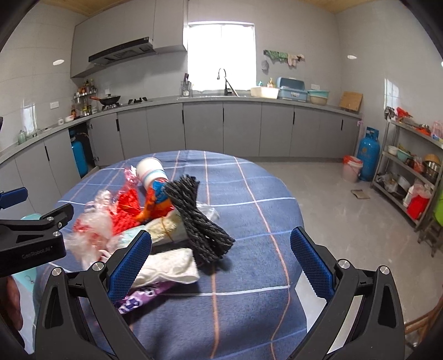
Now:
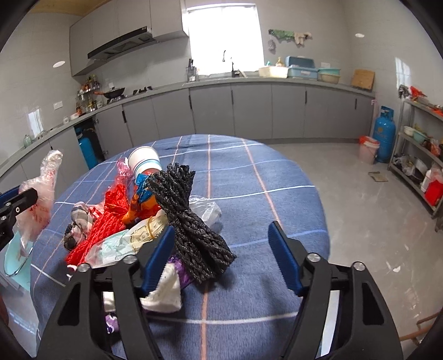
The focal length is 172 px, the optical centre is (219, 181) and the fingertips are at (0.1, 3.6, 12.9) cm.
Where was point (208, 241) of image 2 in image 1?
[213, 230]
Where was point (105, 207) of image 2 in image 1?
[117, 207]
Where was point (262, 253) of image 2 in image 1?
[254, 245]
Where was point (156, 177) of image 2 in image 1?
[170, 184]
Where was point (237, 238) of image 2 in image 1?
[234, 235]
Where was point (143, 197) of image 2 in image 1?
[160, 198]
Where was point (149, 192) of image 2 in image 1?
[165, 195]
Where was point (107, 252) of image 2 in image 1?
[129, 240]
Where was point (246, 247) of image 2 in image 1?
[241, 241]
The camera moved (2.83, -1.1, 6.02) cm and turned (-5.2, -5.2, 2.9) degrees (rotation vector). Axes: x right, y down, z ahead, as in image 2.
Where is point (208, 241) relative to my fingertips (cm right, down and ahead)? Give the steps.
Same point in image 1: (213, 230)
Lens distortion: small
Corrected for the turn = (213, 230) rotated by (5.2, 5.2, -2.9) degrees = (231, 213)
Disparity in y = 213 - 241 = -28 px
Pixels from centre = 213 - 181 = 32 px
Depth = (focal length × move down - pixels from centre × move ahead) / disparity = (172 × (-1.1) - 32 × 6.02) / (-28) = (-189.2 - 192.64) / (-28) = -381.84 / (-28) = 13.6 cm
Right of the camera ≈ -0.9 cm
Down from the camera ≈ 4.9 cm
From the fingertips = (right, down, depth) - fingertips = (-0.9, 4.9, 13.6) - (0.1, 3.6, 12.9) = (-1.0, 1.3, 0.7) cm
Is that point where the fingertips would close? maybe
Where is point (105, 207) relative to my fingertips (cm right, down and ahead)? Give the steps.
Same point in image 1: (117, 207)
Lens distortion: too large to triangulate
Depth ≈ 23.6 cm
Right of the camera ≈ -18.9 cm
Down from the camera ≈ 4.3 cm
From the fingertips = (right, down, depth) - fingertips = (-18.9, 4.3, 23.6) - (0.1, 3.6, 12.9) = (-19.0, 0.7, 10.7) cm
Is that point where the fingertips would close? no
